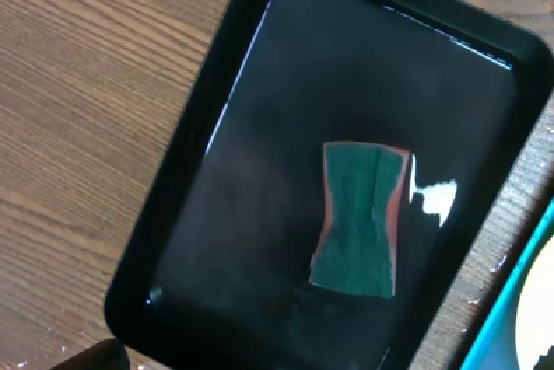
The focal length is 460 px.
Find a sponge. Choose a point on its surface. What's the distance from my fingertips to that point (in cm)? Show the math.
Where the fingertips would meet: pixel (330, 365), depth ≈ 9.5 cm
Sponge: pixel (365, 167), depth ≈ 26.9 cm
Forward = object depth - fingertip depth = 26.9 - 9.5 = 17.4 cm
Right of the fingertips ≈ 1.9 cm
Down from the fingertips ≈ -5.6 cm
Straight-line distance = √(forward² + right² + down²) = √(17.4² + 1.9² + (-5.6)²) = 18.4 cm
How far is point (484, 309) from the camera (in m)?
0.301
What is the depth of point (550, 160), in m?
0.290
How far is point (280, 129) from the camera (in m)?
0.302
